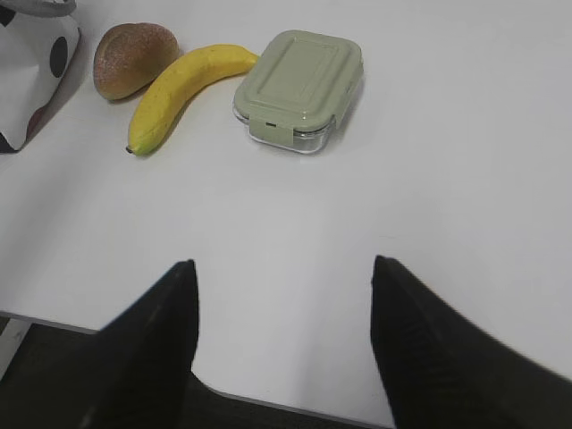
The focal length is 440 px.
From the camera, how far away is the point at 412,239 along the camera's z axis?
1.259 ft

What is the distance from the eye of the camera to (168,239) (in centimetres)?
40.1

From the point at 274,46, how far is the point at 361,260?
0.246 meters

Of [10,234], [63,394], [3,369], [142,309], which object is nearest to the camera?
[63,394]

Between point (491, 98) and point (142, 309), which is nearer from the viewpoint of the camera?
point (142, 309)

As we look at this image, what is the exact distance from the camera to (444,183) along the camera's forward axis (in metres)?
0.416

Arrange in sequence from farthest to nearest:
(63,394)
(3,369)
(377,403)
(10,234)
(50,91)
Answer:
(3,369) > (50,91) > (10,234) > (377,403) > (63,394)

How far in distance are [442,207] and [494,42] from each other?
0.856 feet

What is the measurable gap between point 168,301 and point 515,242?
35.7 centimetres

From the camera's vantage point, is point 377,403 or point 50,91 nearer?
point 377,403

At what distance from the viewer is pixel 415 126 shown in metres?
0.462

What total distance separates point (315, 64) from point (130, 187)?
223 millimetres

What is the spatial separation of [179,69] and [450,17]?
1.156ft

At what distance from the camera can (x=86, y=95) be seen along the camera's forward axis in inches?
20.80

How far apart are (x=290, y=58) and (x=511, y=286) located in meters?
0.296

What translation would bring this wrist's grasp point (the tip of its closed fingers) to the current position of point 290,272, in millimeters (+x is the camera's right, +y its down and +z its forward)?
(3, 38, 253)

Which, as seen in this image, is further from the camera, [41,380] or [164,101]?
[164,101]

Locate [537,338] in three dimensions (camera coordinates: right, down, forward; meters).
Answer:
(0.185, 0.104, 0.328)

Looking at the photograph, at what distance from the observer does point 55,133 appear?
49.2 centimetres

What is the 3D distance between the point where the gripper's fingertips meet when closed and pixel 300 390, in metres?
0.228

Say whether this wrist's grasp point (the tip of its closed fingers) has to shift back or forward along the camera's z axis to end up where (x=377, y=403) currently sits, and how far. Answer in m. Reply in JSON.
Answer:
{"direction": "forward", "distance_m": 0.189}

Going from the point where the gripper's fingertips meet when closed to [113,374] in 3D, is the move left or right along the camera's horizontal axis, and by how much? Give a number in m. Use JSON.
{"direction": "left", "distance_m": 0.026}

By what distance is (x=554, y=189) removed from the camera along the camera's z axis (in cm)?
40.4

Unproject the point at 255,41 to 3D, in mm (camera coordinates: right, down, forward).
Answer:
(-43, -203, 570)

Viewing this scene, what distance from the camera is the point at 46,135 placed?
1.613ft

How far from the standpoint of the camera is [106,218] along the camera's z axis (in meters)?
0.420

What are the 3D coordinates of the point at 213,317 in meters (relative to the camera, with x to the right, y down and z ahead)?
(-0.060, 0.096, 0.355)
